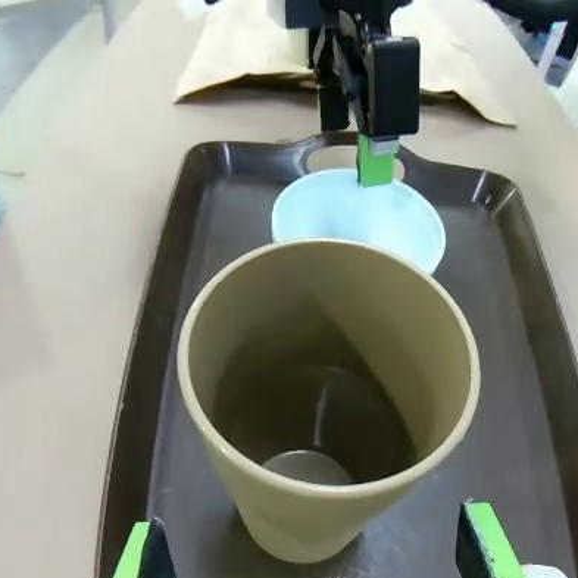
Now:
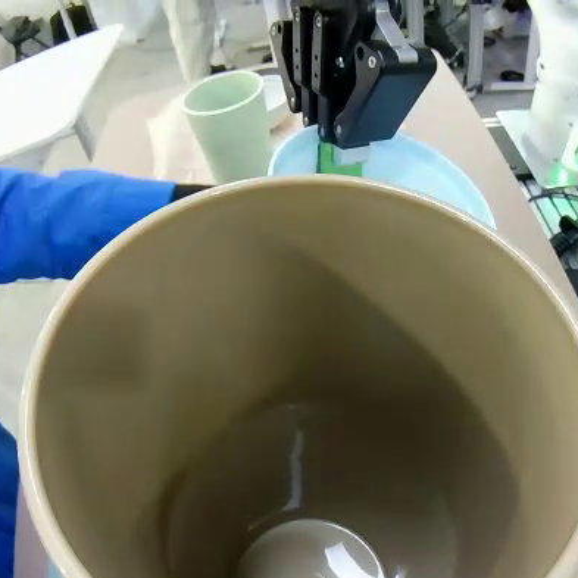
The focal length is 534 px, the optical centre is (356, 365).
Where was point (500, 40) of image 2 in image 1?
hidden
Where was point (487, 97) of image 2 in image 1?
hidden
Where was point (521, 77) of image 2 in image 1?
hidden
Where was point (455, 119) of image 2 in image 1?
[508, 55]
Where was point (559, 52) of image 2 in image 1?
out of view
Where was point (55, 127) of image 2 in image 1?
out of view
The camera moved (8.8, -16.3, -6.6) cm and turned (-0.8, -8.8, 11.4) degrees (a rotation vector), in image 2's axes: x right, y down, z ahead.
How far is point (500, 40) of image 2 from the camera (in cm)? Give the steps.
Same point in image 1: hidden, so can't triangulate
Estimated depth ≈ 258.4 cm
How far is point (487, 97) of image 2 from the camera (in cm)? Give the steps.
Same point in image 1: hidden, so can't triangulate
Estimated depth ≈ 227.7 cm
